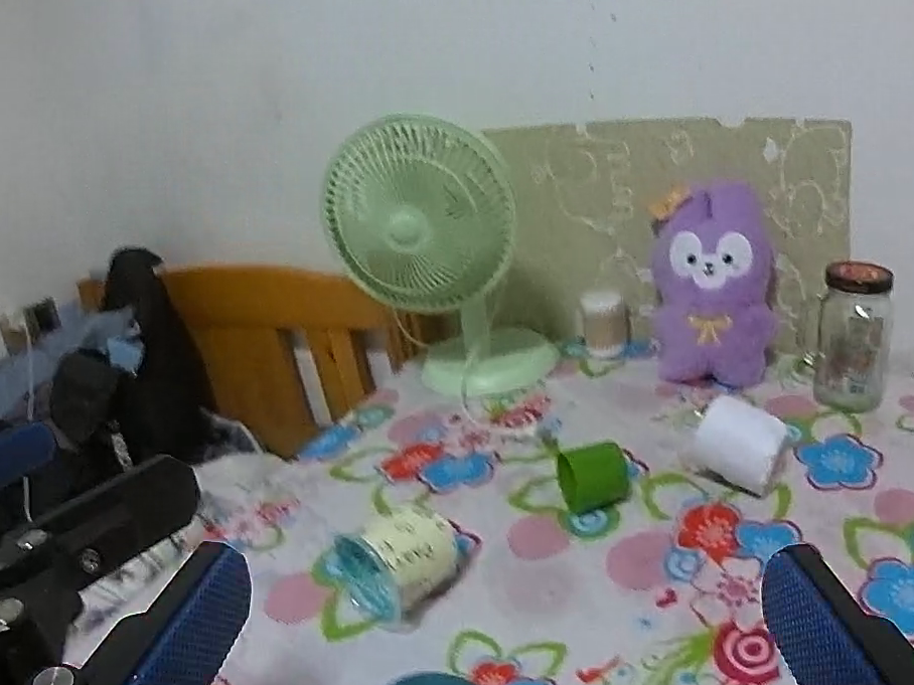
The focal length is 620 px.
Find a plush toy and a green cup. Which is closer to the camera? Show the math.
Plush toy: pixel (713, 263), depth ≈ 62.8 cm
Green cup: pixel (596, 481), depth ≈ 47.9 cm
Depths: 47.9 < 62.8
Closer: green cup
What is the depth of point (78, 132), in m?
1.056
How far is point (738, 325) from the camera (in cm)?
62.3
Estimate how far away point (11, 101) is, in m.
1.119
